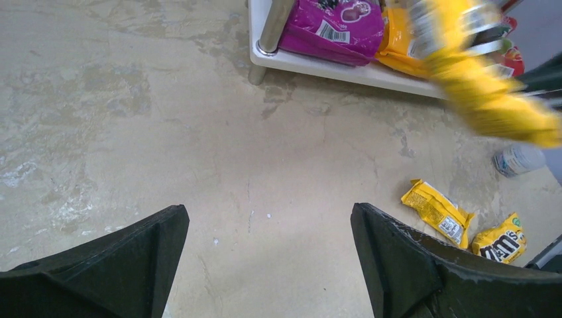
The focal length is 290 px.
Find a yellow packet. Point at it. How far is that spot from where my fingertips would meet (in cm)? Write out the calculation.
Where the fingertips would meet: at (270, 209), depth ≈ 14.8 cm
Yellow packet: at (439, 212), depth ≈ 42.2 cm
Forward = object depth − fingertip depth = 42.2 − 14.8 = 27.4 cm
Right of the fingertips ≈ 23.8 cm
Down from the fingertips ≈ 5.0 cm
Straight-line distance = √(forward² + right² + down²) = √(27.4² + 23.8² + 5.0²) = 36.6 cm
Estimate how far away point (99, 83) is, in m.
0.349
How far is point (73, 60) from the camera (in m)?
0.350
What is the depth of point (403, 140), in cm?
48.9
